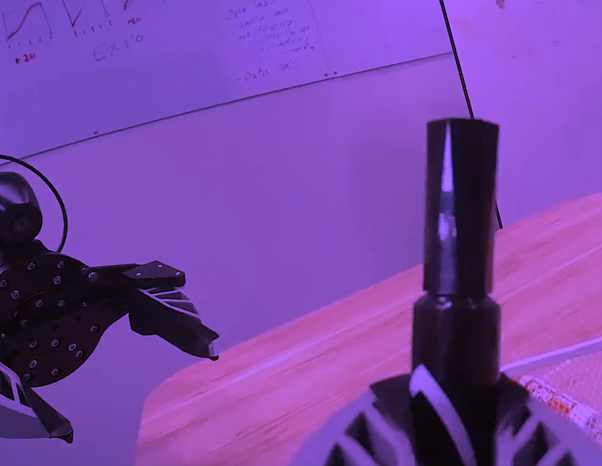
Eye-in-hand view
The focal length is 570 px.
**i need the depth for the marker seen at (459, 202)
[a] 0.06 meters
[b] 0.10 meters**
b

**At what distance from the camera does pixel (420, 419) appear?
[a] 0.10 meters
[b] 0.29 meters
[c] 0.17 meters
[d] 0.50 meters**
a

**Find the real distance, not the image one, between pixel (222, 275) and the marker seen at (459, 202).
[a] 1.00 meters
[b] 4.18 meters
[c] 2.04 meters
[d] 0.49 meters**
c

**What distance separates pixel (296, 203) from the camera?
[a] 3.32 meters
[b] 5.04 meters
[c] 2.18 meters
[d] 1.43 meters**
c

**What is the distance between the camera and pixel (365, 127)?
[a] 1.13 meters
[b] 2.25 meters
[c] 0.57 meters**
b

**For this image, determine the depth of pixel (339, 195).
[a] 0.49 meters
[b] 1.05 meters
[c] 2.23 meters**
c

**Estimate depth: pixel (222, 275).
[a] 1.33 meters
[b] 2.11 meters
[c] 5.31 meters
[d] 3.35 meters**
b

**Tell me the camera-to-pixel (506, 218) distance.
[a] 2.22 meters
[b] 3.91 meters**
a

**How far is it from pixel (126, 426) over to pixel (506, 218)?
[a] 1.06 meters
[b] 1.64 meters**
b

